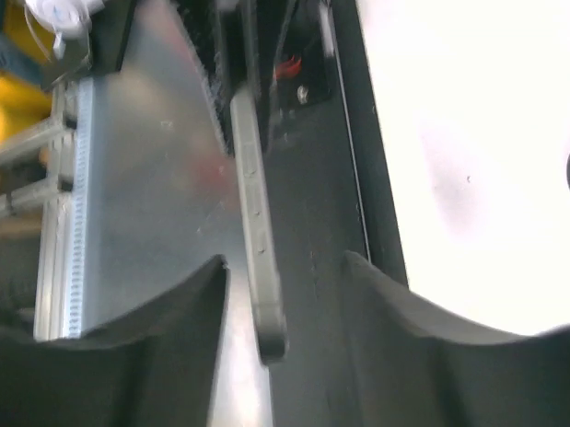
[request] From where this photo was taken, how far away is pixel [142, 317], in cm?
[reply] 8.4 cm.
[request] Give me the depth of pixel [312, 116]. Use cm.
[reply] 44.0 cm.
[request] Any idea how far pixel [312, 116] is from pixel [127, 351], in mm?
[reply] 410 mm.
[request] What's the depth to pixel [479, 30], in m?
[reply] 0.375 m.
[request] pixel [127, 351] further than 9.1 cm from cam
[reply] No.
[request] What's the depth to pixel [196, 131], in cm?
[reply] 52.5 cm.
